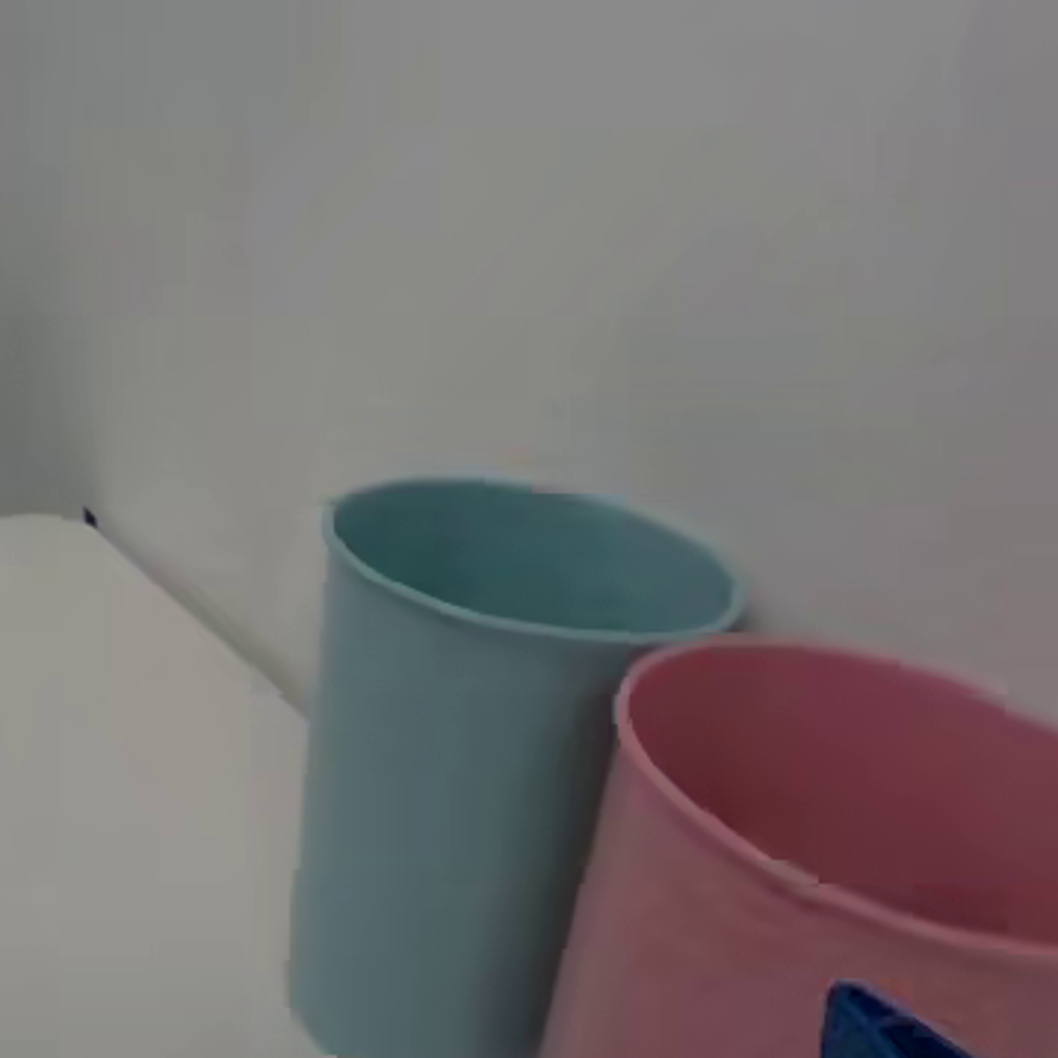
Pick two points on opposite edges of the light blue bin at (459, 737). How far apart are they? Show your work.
Actual size ~ 26.0 cm
Edges: (316, 1038), (564, 495)
Apparent size = sqrt((564 - 316)**2 + (1038 - 495)**2) = 597 px
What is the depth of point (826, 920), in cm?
27.0
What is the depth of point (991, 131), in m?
0.36
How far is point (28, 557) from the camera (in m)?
0.94
